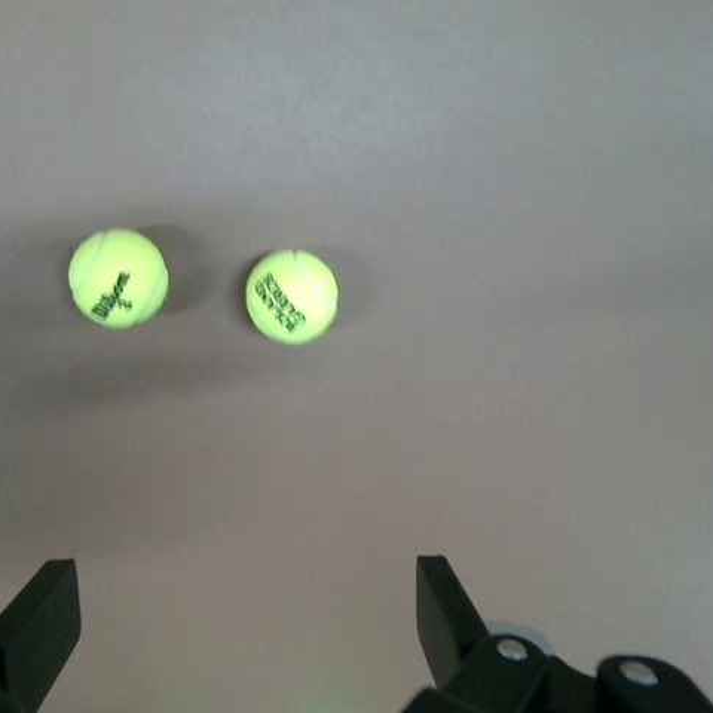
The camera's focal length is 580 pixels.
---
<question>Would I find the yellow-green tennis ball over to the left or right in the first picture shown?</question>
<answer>left</answer>
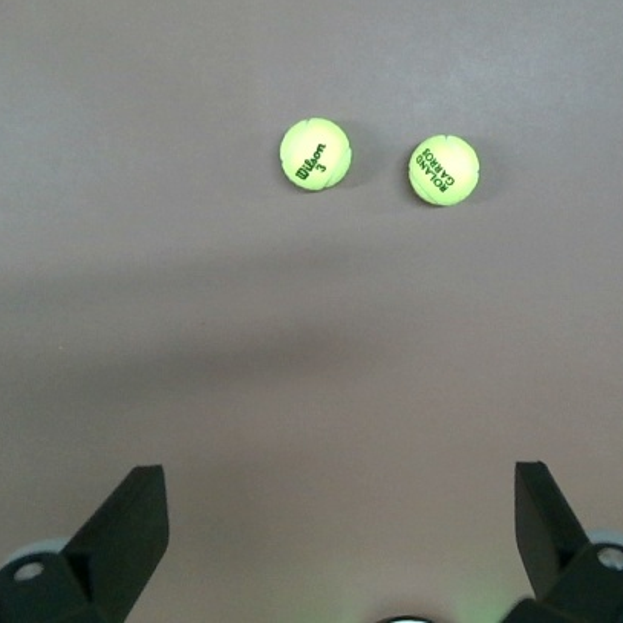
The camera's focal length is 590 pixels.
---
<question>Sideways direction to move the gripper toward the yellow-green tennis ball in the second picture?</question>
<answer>right</answer>
